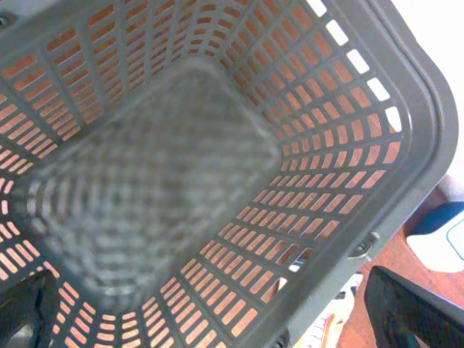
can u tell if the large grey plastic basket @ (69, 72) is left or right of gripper Left, as far as I can tell.
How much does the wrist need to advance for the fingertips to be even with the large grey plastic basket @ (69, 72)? Around 22.4 centimeters to go.
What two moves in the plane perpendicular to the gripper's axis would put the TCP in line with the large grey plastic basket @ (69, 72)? Go 13.2 centimeters to the left and 3.1 centimeters up.
